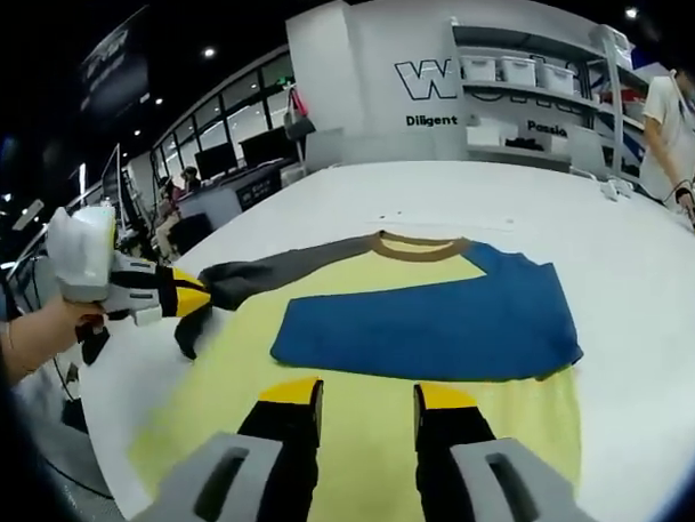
Where in the image do you see the yellow garment, and how far from the camera (in mm)? Write null for anything that's not in the picture.
(361, 427), 136 mm
Point to the folded blue sleeve, then give the depth in mm. Write null for anything that's not in the picture.
(435, 324), 196 mm
How far off is point (433, 319) from point (183, 217)? (in mm) Roughly is fine. Number only.
2963
Checking: how far is point (462, 242) from point (193, 338)? (in mm) Roughly is fine. Number only.
376
